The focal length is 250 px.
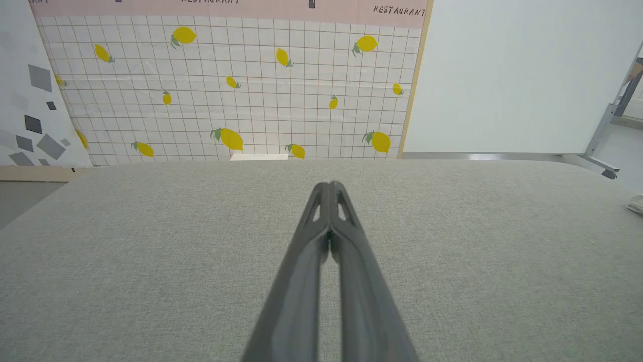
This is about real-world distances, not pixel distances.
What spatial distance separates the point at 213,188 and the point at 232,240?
0.421 feet

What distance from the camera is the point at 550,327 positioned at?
0.690 ft

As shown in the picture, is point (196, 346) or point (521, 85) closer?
point (196, 346)

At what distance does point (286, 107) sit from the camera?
36.49 inches

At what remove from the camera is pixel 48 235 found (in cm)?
29.5

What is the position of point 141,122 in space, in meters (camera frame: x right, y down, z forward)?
(-0.676, -0.189, 0.922)

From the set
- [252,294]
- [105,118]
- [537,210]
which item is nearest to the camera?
[252,294]

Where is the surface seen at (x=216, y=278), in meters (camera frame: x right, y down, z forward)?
(-0.104, 0.107, 0.245)

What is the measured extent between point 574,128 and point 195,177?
1758 mm

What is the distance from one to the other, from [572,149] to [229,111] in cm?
175.9

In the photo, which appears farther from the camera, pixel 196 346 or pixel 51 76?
pixel 51 76

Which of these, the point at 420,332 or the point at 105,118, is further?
the point at 105,118

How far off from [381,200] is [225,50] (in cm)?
75.7

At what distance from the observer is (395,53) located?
33.69 inches

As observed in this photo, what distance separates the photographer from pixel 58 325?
0.648 ft

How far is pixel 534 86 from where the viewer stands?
1.11m

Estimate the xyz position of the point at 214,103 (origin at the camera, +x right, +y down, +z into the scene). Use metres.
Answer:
(-0.389, -0.253, 0.904)

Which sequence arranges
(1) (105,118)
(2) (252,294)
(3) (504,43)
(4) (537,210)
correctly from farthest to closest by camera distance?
1. (3) (504,43)
2. (1) (105,118)
3. (4) (537,210)
4. (2) (252,294)

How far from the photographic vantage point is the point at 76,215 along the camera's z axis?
0.33 metres

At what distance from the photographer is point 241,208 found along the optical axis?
1.118 ft

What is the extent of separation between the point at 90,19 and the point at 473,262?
1174 millimetres

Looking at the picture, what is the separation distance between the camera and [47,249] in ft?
0.90

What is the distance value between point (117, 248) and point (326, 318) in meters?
0.25
